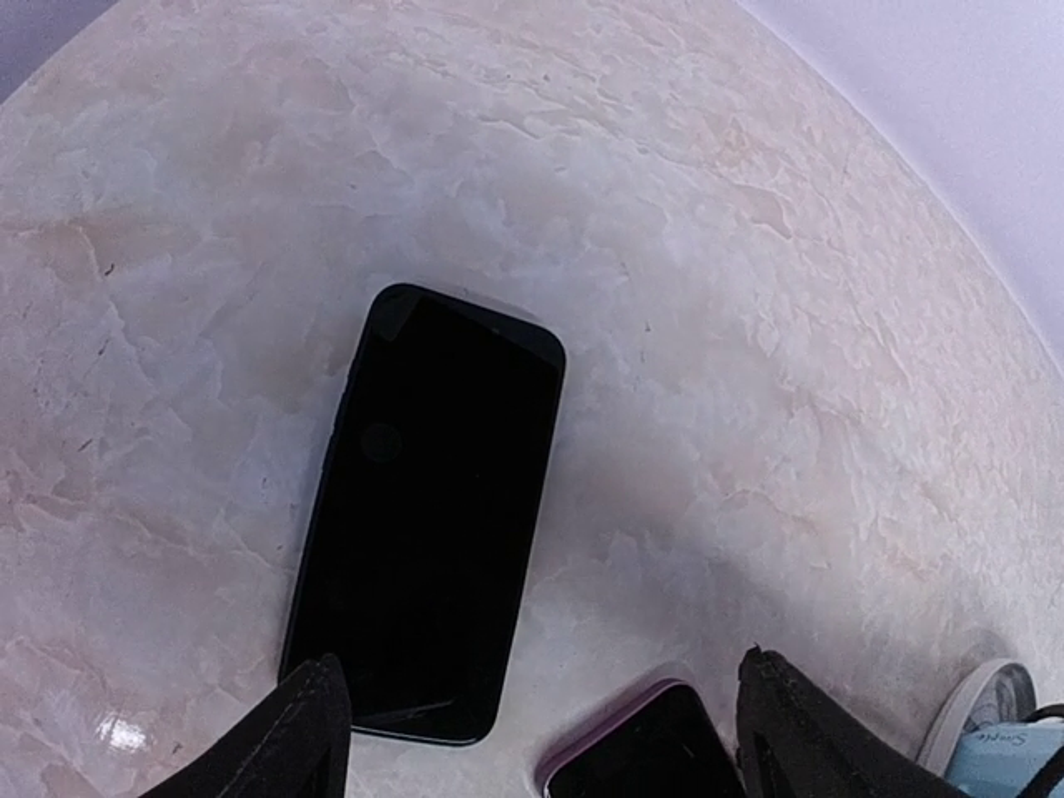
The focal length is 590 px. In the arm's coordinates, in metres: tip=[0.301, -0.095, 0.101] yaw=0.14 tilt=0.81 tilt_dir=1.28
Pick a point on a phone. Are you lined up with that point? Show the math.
Phone: at (423, 522)
Where the gripper would land, going straight down: (427, 630)
Gap right in the image ≈ -0.001 m
Gap up in the image ≈ 0.035 m
Image right, in the arm's axes = (cos(yaw), sin(yaw)) = (cos(0.14), sin(0.14)) = (0.990, 0.140)
Image up, in the arm's axes = (-sin(yaw), cos(yaw)) = (-0.140, 0.990)
Move = gap right * image right + gap up * image up = -0.001 * (0.990, 0.140) + 0.035 * (-0.140, 0.990) = (-0.006, 0.035) m
New position = tip + move = (0.301, -0.095) + (-0.006, 0.035) = (0.295, -0.060) m
Distance to move = sqrt((-0.006)^2 + 0.035^2) = 0.036 m
Lined up (within 0.02 m)? 0.036 >= 0.02, so no
